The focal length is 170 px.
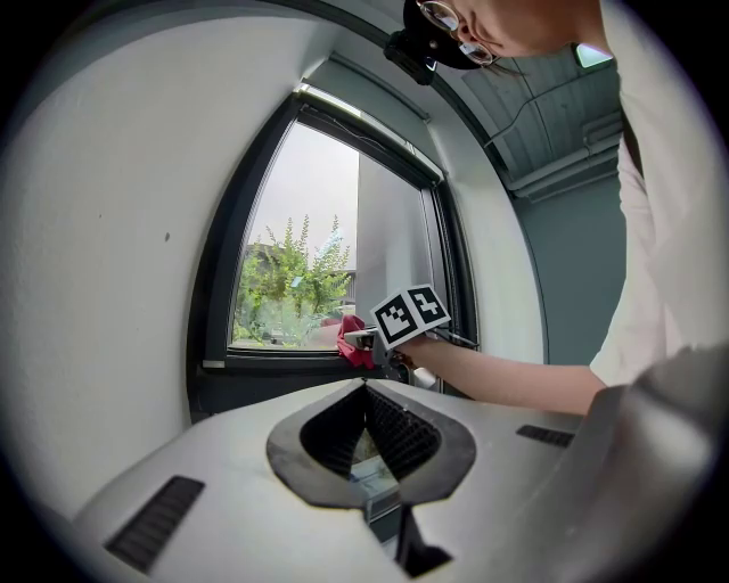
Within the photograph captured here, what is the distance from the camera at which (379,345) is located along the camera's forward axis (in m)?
0.243

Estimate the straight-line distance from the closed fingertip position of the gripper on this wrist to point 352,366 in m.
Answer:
0.225

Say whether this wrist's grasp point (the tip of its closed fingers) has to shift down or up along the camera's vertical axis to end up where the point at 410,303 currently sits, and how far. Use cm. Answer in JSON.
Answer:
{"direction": "up", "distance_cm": 3.8}

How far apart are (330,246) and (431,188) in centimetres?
61.3

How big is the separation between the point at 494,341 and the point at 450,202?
619mm

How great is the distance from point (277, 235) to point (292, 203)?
0.359 ft

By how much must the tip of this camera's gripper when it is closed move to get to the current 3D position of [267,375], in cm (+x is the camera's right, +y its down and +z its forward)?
(-15.9, 7.9, 12.5)

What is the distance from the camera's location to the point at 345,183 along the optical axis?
0.533 meters

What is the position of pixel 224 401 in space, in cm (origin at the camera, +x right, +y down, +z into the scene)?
(-20.8, 16.6, 19.1)

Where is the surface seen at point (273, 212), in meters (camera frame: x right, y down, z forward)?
(-0.224, -0.200, 0.383)

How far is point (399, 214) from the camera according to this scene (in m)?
0.667

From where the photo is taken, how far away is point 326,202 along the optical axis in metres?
0.476

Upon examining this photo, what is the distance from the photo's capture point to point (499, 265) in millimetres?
519

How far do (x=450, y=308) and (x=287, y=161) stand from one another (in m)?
0.739

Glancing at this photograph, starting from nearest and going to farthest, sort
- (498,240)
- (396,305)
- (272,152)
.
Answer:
(396,305) → (272,152) → (498,240)

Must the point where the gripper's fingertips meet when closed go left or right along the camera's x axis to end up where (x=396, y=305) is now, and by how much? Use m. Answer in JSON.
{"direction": "right", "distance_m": 0.036}

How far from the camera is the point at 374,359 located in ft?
0.804

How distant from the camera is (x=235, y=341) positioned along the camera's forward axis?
0.912 ft

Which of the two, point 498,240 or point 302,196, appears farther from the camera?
point 498,240

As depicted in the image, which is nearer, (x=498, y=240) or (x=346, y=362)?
(x=346, y=362)

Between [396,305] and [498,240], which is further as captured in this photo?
[498,240]

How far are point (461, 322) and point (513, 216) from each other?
1.435 feet

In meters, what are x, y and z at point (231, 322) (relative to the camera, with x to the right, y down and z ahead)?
(-0.236, 0.057, 0.263)

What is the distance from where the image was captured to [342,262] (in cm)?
47.1

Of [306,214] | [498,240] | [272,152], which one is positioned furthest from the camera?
[498,240]

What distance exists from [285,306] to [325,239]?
0.691 ft

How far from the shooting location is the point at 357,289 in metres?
0.479
